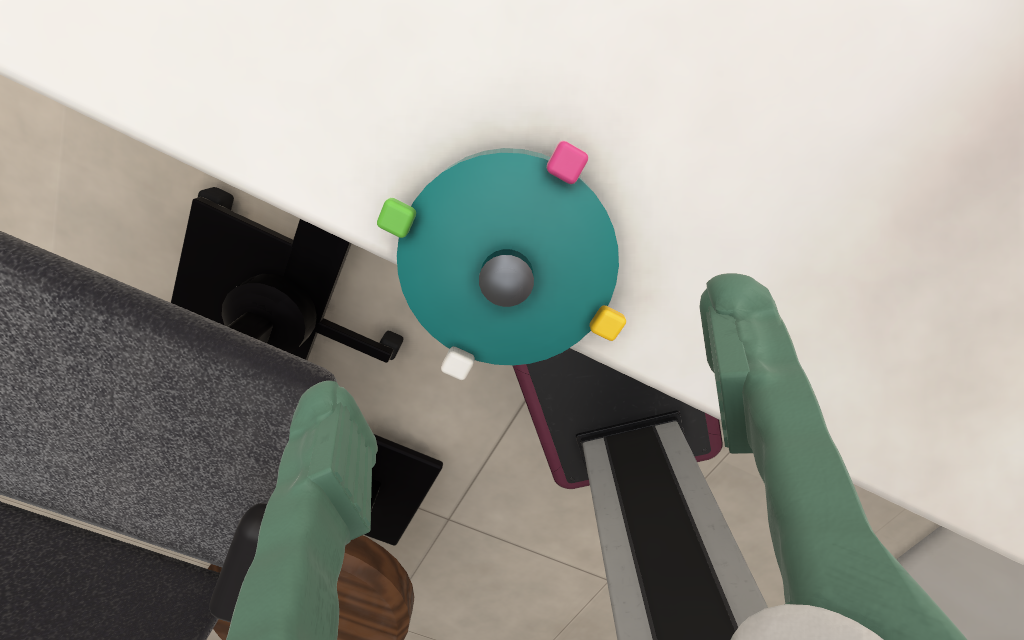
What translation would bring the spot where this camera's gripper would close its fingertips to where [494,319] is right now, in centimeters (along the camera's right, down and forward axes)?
(-1.3, -1.5, 11.7)

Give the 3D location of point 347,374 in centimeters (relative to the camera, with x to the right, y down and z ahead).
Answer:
(-44.1, 14.6, 122.4)

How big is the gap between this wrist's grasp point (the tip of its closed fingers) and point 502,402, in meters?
1.14

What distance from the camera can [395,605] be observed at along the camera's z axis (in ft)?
3.07

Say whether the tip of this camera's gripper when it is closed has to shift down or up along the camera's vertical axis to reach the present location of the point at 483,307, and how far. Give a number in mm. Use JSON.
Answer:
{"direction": "up", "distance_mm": 22}

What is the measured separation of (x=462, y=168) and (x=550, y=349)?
0.362 feet

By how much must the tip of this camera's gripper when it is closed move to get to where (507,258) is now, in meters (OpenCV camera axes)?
(-0.006, -0.045, 0.090)

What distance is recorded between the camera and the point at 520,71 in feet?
0.76

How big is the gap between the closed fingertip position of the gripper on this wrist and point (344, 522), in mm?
61

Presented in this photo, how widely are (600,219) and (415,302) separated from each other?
0.358 ft

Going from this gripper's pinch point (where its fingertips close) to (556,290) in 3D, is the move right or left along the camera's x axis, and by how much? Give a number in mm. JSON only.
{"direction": "right", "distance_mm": 20}

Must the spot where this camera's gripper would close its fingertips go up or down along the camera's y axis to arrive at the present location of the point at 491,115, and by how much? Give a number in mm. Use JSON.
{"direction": "up", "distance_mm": 122}

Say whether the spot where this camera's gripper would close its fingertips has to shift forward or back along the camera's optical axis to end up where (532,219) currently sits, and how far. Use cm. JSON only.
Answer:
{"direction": "forward", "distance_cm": 9.4}

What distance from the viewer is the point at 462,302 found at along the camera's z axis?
0.25m

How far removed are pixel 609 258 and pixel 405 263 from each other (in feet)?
0.36

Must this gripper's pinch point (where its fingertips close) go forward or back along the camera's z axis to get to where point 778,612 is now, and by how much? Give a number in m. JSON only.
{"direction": "back", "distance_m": 0.084}

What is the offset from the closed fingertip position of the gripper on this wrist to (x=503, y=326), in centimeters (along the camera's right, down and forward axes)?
(-0.9, -1.1, 11.9)

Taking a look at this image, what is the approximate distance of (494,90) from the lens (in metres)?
0.23

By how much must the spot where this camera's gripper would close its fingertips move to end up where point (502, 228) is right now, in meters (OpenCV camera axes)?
(-0.009, -0.061, 0.095)

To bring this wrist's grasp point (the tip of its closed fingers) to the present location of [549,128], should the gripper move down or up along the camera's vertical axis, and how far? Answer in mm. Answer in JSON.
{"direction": "up", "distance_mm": 116}
